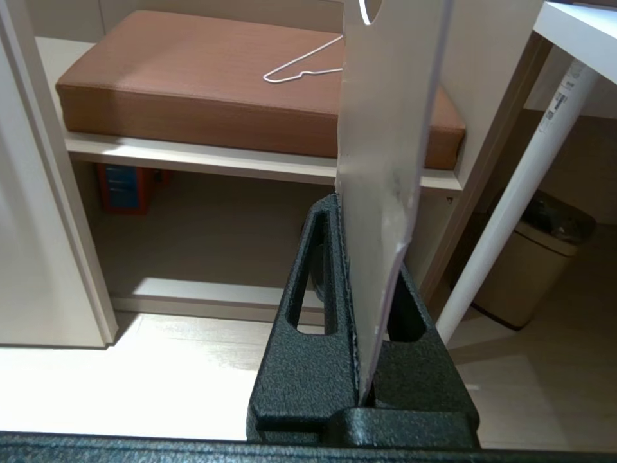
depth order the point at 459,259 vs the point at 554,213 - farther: The point at 459,259
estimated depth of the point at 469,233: 38.9 in
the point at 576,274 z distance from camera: 47.5 in
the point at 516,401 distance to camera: 35.3 in
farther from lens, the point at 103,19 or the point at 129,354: The point at 103,19
